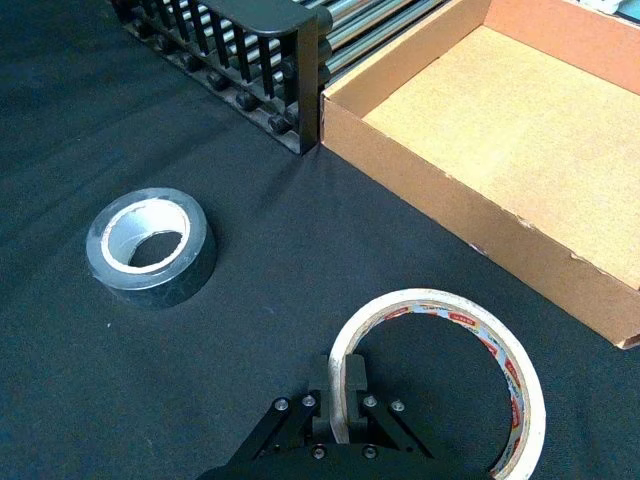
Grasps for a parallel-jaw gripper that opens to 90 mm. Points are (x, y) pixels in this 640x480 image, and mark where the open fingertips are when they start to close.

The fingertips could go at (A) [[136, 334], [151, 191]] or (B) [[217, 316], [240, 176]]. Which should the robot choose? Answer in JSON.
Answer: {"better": "A", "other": "slips"}

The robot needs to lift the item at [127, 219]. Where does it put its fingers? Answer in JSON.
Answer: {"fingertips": [[84, 298], [224, 213]]}

